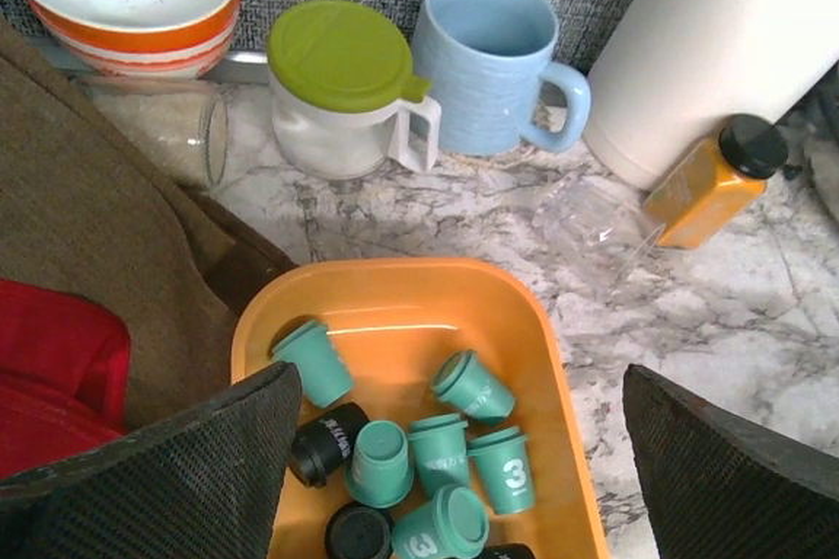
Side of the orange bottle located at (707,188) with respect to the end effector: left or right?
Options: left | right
right
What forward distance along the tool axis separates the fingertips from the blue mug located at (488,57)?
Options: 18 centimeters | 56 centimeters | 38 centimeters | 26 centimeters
26 centimeters
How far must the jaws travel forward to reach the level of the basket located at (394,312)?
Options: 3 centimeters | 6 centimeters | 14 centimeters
14 centimeters
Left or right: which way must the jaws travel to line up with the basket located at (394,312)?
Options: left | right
left
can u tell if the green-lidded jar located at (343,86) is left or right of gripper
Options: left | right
left
